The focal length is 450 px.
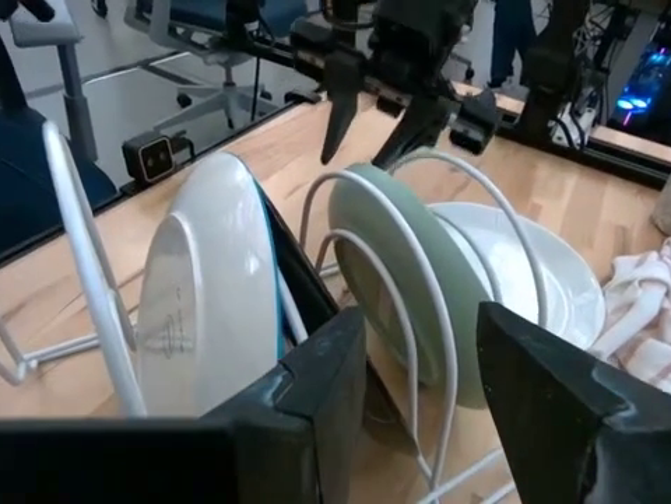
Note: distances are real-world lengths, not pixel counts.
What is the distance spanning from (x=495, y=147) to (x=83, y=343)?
0.629 metres

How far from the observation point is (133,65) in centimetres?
295.1

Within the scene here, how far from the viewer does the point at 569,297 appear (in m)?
0.453

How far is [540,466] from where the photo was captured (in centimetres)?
6.9

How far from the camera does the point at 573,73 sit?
0.628 metres

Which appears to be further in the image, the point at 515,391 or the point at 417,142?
the point at 417,142

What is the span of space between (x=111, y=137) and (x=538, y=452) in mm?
2551

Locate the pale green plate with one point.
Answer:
[393,266]

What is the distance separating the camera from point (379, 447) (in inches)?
13.20

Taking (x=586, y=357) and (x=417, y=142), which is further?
(x=417, y=142)

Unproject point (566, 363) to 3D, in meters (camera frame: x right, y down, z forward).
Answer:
(0.036, 0.017, 0.068)

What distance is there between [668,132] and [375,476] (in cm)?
320.9

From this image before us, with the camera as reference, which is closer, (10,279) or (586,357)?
(586,357)

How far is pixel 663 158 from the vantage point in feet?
2.419

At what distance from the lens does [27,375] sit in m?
0.361

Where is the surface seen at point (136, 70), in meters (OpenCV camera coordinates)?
(-1.240, -1.134, 2.921)

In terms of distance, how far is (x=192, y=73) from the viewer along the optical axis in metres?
2.962

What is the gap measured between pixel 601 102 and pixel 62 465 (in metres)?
0.923
